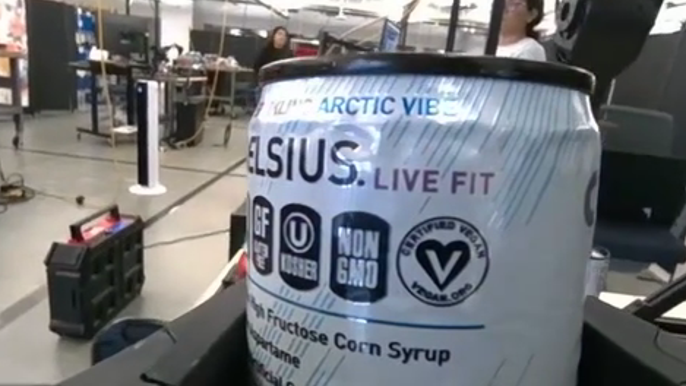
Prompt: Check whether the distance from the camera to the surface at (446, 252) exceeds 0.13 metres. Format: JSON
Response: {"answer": false}

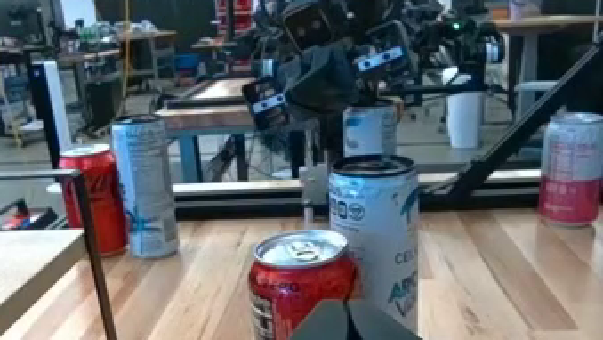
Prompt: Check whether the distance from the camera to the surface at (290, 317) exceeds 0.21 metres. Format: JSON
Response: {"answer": true}

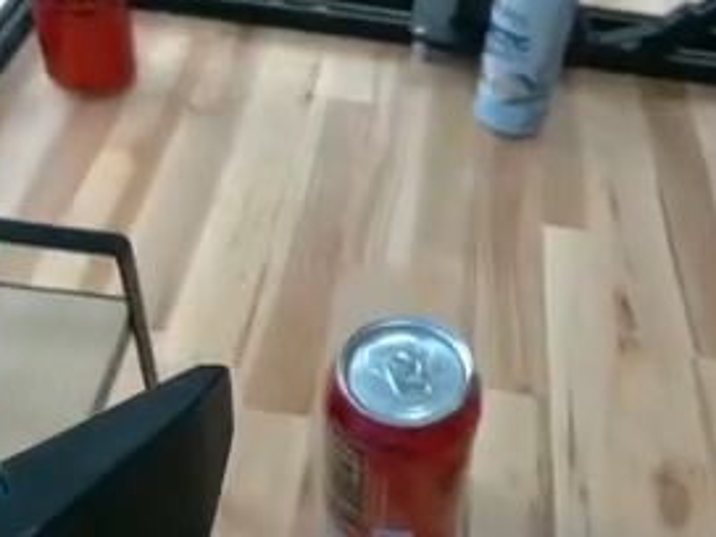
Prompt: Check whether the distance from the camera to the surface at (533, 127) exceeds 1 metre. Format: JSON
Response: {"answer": false}

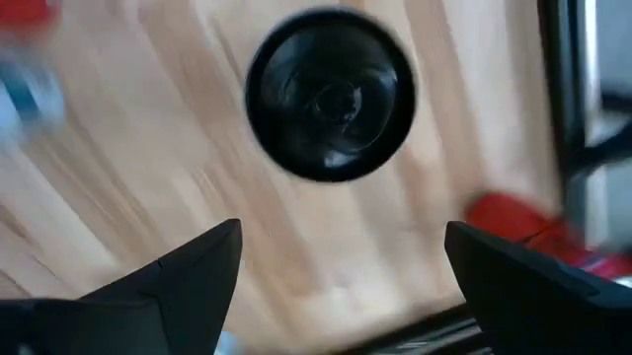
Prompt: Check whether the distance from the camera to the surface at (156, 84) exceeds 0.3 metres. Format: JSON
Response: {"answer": false}

